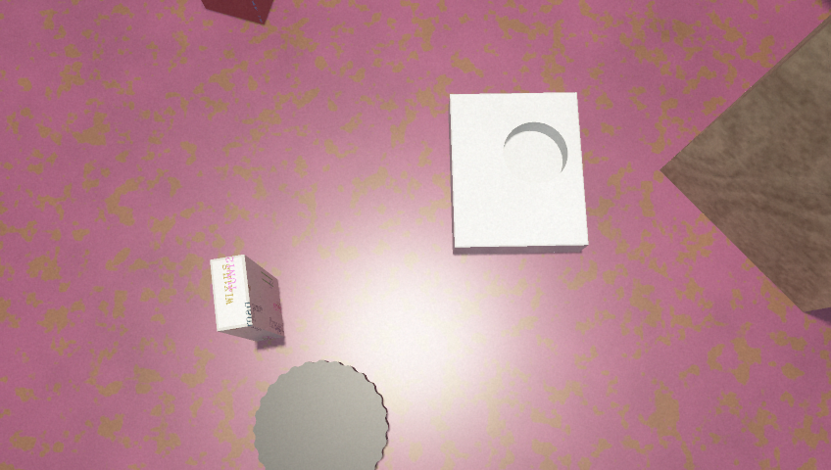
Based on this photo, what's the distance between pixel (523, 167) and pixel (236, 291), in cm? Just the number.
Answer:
12.0
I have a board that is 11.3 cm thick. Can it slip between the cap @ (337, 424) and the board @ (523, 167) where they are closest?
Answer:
No.
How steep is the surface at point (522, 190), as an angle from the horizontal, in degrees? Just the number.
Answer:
0
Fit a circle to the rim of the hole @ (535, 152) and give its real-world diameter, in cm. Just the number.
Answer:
2.4
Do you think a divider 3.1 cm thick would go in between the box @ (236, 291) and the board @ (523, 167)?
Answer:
Yes.
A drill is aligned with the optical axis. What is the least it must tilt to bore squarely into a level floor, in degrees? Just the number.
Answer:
12
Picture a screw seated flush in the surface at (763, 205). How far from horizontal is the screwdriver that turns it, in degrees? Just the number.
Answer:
0
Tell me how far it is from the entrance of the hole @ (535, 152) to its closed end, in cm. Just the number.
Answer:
0.9
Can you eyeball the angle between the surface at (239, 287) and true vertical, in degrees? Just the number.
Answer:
89
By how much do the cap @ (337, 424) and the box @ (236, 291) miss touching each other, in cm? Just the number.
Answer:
1.3
